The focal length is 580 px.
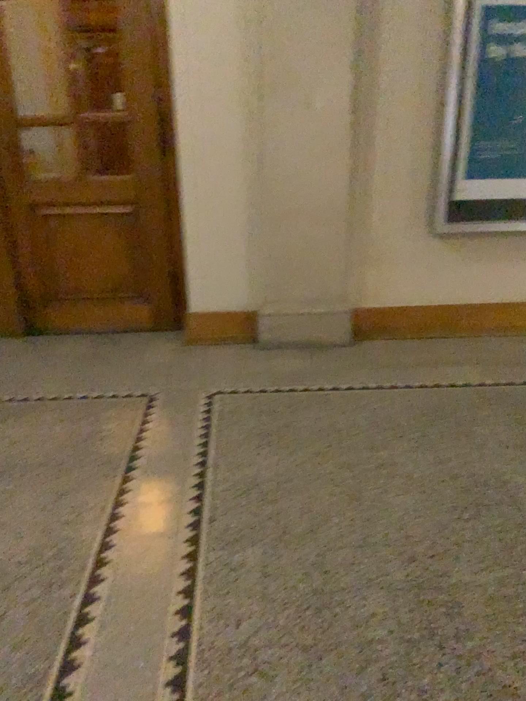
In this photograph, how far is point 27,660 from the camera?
1650 mm

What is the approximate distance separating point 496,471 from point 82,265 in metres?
2.88

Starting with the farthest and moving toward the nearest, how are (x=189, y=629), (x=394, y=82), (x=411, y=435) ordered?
(x=394, y=82), (x=411, y=435), (x=189, y=629)

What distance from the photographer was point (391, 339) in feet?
12.7

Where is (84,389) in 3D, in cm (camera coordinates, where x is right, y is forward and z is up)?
(-100, 329, -26)

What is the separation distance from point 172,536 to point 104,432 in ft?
2.86

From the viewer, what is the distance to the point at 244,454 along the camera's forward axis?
8.57 ft

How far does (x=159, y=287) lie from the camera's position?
3.92 meters

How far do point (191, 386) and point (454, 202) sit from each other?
197 cm

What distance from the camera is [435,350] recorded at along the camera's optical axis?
3658 mm

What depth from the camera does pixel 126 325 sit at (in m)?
4.12

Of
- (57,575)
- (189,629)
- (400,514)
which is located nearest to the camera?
(189,629)

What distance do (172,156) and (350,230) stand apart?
3.88 ft

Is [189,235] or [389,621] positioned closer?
[389,621]

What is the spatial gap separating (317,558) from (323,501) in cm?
31

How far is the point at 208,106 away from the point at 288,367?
5.41 ft

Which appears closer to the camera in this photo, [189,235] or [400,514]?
[400,514]

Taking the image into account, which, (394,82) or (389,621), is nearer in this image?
(389,621)

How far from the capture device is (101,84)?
3529mm

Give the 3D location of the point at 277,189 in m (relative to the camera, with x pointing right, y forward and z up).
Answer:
(0.09, 3.50, 0.93)

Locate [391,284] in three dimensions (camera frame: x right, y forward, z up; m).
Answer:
(0.86, 3.82, 0.38)

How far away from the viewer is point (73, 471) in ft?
8.23

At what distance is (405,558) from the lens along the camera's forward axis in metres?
1.99
